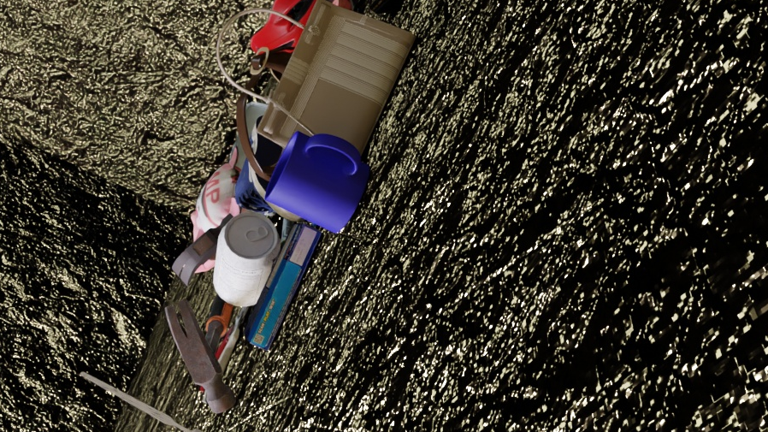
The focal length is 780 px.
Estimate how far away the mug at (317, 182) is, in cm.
81.0
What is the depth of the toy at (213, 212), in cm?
124.0
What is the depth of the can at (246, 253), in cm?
101.3
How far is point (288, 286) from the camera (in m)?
0.91
